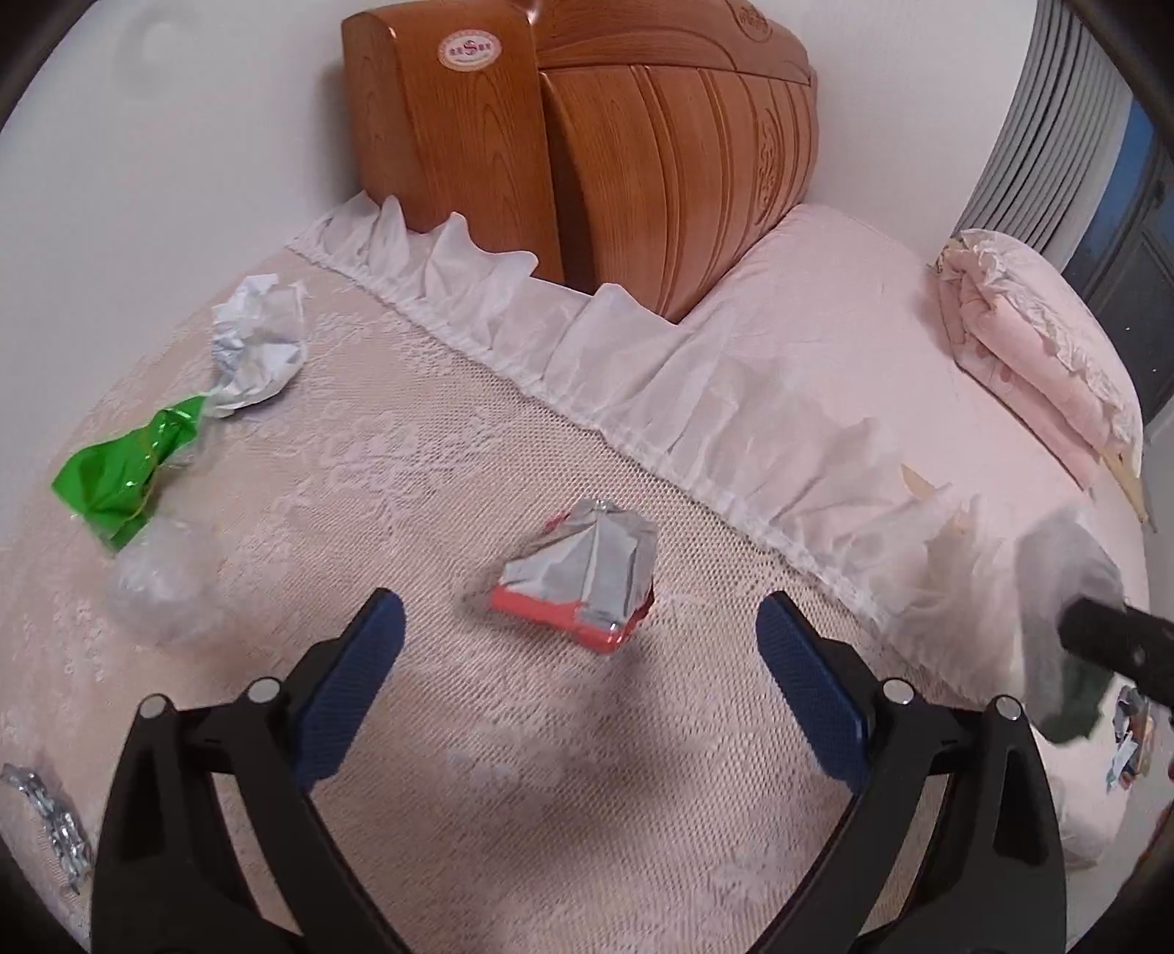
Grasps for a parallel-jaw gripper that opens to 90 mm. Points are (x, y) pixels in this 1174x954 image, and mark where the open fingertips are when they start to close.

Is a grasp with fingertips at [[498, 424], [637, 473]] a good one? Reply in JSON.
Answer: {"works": false, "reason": "misses"}

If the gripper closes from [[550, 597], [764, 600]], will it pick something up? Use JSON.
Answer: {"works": false, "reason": "finger_hits_object"}

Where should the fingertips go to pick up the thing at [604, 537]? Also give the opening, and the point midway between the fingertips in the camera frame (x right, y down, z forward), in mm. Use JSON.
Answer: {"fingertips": [[500, 551], [670, 611]], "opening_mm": 64, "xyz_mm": [2, 36, 155]}

